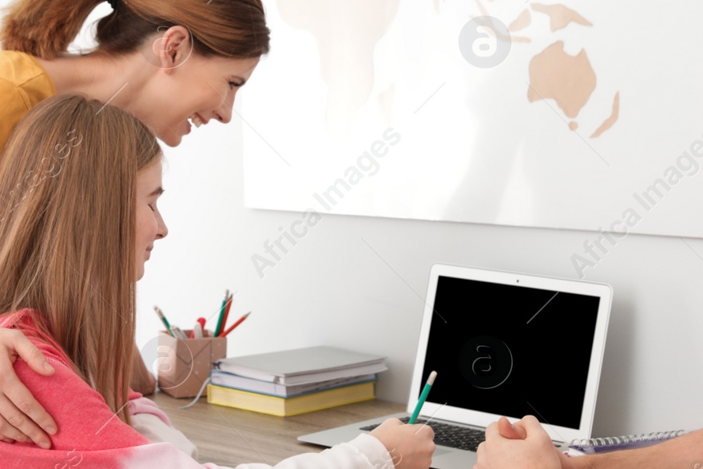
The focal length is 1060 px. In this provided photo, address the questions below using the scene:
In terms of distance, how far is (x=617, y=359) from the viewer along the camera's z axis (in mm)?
1739

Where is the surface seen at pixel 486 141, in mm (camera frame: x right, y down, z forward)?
(235, -161, 1850)

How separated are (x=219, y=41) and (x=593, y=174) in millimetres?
635

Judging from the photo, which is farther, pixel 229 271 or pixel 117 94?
pixel 229 271

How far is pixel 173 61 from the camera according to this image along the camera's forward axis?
61.2 inches

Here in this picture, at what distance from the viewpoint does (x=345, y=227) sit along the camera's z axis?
6.83 ft

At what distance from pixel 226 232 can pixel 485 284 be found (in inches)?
28.0

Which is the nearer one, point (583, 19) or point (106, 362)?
point (106, 362)

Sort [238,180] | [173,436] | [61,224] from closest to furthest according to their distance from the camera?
[61,224] → [173,436] → [238,180]

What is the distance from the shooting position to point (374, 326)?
6.74 feet

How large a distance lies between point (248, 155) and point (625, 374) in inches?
35.7

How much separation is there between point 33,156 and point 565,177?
2.91 feet

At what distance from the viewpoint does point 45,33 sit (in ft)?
5.12

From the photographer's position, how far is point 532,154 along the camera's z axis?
70.4 inches

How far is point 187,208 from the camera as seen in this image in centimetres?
238

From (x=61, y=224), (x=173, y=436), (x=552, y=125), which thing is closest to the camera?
(x=61, y=224)

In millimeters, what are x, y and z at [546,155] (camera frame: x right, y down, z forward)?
(323, -132, 1774)

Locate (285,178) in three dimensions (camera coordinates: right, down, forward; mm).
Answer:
(-135, -114, 2161)

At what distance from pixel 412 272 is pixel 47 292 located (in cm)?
88

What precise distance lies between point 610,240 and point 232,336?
0.92 metres

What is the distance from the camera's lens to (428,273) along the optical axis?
1.96m

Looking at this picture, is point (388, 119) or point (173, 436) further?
point (388, 119)

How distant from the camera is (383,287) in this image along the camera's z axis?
2.03m
